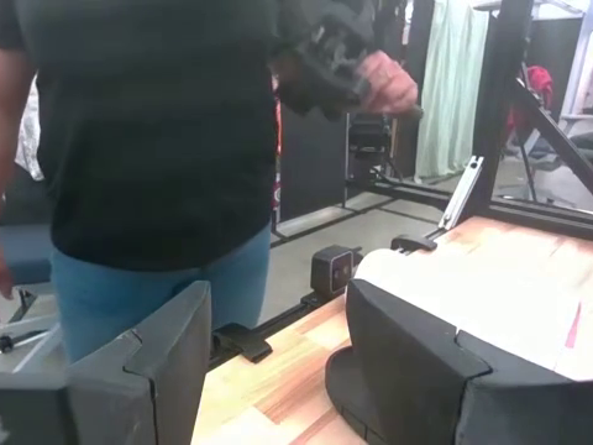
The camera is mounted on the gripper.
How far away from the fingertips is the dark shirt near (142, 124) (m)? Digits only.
0.391
